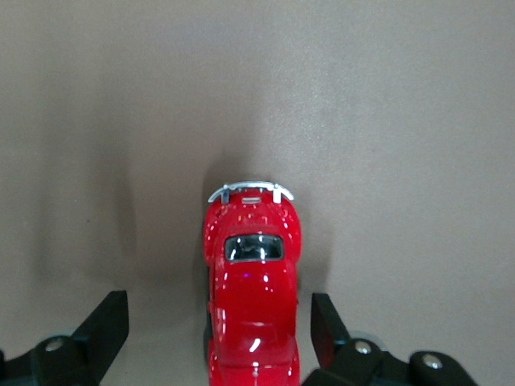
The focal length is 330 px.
Along the gripper's own axes, the toy at (251, 293) is offset from the fingertips by 13 mm to the right, 18 mm up and 28 mm back.
